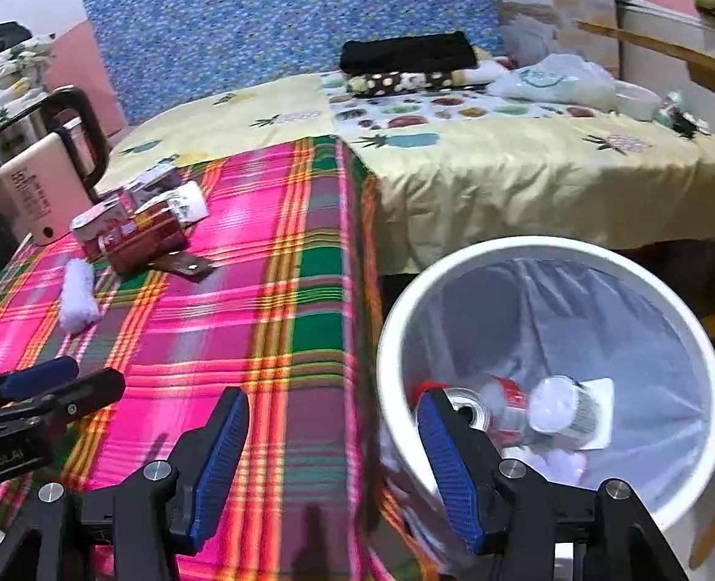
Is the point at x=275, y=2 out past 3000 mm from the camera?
No.

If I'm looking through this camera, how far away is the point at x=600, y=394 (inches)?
10.6 in.

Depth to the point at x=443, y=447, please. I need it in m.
0.095 m.

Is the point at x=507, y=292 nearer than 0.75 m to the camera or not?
Yes.

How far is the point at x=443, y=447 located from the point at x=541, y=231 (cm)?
64.8 cm.

